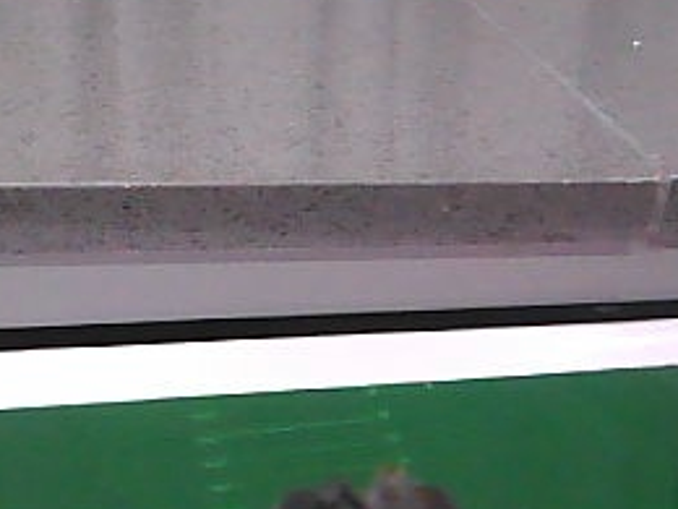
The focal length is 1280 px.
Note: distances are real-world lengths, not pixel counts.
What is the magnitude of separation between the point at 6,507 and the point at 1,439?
0.042 metres

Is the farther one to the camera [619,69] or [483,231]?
[619,69]

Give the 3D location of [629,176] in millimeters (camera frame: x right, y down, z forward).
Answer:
(162, -44, 712)

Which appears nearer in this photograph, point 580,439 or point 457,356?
point 580,439

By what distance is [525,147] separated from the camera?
0.741 m

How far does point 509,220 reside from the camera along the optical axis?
704mm

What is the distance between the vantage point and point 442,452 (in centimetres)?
49.8

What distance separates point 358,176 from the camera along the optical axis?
681 mm

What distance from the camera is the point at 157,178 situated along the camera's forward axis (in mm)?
656

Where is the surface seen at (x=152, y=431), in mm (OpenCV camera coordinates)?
(-72, 69, 497)

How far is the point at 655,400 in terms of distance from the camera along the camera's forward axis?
21.29 inches

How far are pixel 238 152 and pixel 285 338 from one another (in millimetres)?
105

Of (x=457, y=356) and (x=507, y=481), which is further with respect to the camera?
(x=457, y=356)

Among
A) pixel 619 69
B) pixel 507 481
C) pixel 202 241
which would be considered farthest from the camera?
pixel 619 69

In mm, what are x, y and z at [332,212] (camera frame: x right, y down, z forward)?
(-3, -22, 678)

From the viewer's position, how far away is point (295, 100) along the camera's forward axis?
78.7cm

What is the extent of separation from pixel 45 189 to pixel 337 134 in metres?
0.179

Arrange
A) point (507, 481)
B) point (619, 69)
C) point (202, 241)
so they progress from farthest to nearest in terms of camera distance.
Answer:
point (619, 69) → point (202, 241) → point (507, 481)

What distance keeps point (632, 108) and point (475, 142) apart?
0.443 feet

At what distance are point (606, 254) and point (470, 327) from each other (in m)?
0.088

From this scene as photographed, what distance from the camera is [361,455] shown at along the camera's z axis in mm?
493

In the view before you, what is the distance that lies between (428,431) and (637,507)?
0.285ft

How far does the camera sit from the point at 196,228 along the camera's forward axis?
0.666m
